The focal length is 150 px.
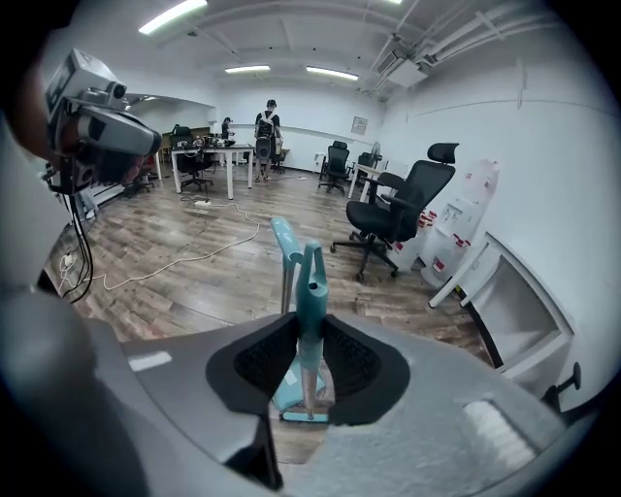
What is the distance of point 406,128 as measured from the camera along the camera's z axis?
2.376 m

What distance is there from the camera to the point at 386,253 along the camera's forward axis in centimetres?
147.2

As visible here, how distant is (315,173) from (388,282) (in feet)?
15.677

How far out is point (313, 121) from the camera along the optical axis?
3.888 meters

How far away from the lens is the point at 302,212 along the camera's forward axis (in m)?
2.080

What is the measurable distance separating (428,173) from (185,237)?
2.284 metres

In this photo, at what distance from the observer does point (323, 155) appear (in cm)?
411.3

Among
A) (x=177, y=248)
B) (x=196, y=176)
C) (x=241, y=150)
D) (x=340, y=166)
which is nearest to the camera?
(x=177, y=248)

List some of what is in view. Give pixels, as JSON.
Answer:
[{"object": "teal broom handle", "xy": [310, 281]}, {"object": "person", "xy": [265, 130]}]

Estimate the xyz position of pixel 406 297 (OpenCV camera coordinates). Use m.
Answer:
(0.802, 0.444, 1.050)

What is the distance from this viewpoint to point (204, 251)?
1111 mm

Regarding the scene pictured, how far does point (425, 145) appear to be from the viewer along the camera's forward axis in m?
1.838

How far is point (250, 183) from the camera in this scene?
264.3 cm

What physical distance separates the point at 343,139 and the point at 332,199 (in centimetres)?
293.8

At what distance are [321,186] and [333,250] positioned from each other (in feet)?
8.720

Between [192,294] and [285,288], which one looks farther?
[192,294]

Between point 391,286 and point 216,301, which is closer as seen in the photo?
point 216,301

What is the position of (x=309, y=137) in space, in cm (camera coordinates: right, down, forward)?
(-2.2, -354.3, 421.4)
